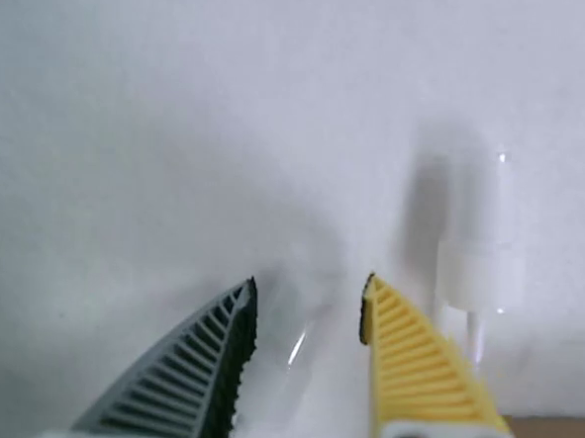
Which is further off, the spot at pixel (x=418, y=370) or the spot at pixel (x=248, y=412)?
spot at pixel (x=248, y=412)
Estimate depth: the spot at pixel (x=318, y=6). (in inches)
5
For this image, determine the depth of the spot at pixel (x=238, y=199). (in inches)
5
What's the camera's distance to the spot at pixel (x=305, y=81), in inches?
5
